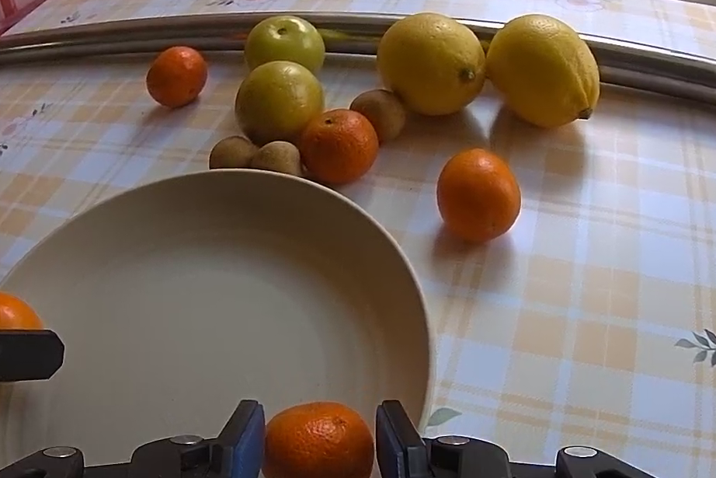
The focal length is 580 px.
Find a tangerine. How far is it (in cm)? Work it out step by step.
Position in the image: (340, 140)
Opposite edges: (304, 164), (374, 129)
Apparent size = √((374 − 304)² + (164 − 129)²) = 78 px
Real size ≈ 3.7 cm
Depth = focal length × real size / apparent size = 580 × 3.7 / 78 = 27.5 cm
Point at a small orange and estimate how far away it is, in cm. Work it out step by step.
Position in the image: (478, 193)
Opposite edges: (456, 154), (497, 236)
Apparent size = √((497 − 456)² + (236 − 154)²) = 92 px
Real size ≈ 3.9 cm
Depth = focal length × real size / apparent size = 580 × 3.9 / 92 = 24.6 cm
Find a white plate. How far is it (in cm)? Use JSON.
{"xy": [193, 294], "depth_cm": 25.1}
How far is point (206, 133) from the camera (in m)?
0.334
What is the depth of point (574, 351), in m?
0.206
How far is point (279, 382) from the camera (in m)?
0.217
